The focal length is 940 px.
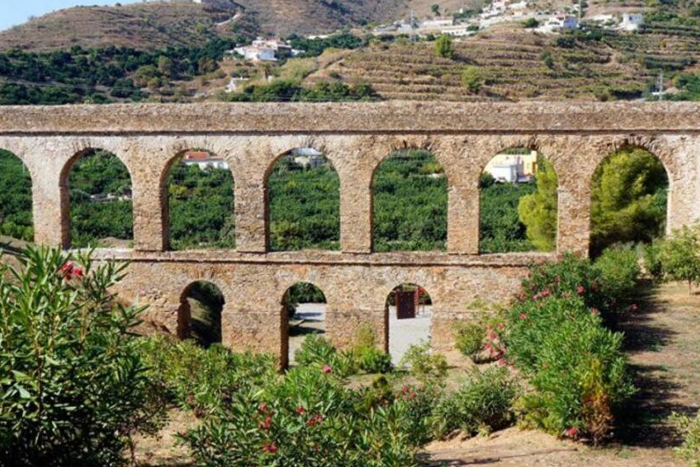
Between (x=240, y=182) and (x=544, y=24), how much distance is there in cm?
4848

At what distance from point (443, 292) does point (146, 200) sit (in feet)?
19.3

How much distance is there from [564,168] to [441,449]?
7.86 m

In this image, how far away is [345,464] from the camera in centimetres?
586

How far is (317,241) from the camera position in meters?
32.1

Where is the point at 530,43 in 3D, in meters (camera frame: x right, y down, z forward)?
(10.10, -10.65, 52.65)

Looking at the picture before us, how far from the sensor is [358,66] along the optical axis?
158 feet

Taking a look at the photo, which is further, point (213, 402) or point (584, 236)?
point (584, 236)

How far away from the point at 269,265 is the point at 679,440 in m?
9.52

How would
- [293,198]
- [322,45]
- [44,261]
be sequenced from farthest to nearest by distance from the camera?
[322,45] > [293,198] > [44,261]

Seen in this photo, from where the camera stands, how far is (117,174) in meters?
40.4

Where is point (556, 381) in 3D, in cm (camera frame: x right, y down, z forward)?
(216, 155, 974)

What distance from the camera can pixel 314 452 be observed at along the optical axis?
584cm

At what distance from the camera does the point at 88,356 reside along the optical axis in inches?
224

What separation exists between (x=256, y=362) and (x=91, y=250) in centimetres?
428

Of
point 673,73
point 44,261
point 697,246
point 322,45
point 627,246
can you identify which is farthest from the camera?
point 322,45

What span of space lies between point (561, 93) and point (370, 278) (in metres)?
29.6

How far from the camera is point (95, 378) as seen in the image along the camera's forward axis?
5.74 metres

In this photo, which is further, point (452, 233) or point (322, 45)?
point (322, 45)

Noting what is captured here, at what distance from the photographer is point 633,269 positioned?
673 inches

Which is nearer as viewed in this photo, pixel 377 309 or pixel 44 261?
pixel 44 261

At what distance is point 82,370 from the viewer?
5660 mm

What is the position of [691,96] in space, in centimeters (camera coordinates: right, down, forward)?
(1442, -579, 3949)
